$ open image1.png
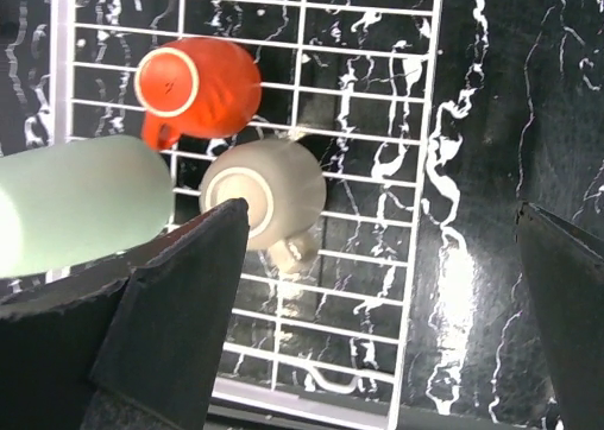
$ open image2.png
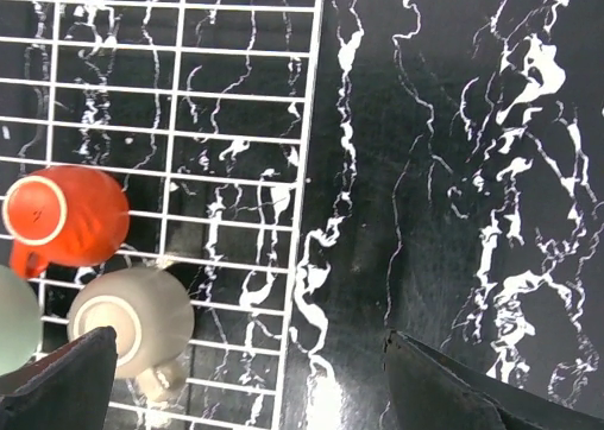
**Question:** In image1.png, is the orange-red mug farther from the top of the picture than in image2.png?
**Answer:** no

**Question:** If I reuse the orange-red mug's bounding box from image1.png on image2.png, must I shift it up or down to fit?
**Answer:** down

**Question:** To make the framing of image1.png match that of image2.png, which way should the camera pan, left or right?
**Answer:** right

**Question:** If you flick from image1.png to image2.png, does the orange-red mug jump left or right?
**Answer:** left

